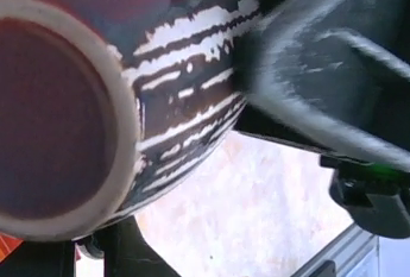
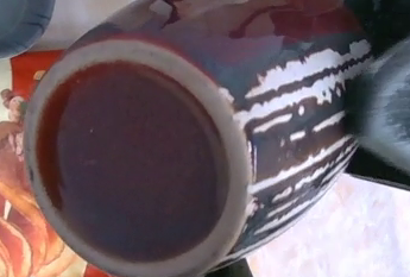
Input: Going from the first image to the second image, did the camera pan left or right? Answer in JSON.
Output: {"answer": "left"}
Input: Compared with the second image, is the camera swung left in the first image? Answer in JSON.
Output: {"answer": "no"}
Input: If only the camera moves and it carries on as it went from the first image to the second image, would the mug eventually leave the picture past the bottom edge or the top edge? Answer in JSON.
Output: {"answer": "the bottom edge"}
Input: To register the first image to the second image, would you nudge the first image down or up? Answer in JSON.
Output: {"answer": "down"}
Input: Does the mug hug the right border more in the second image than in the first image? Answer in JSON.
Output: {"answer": "yes"}
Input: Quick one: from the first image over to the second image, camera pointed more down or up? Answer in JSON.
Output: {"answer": "up"}
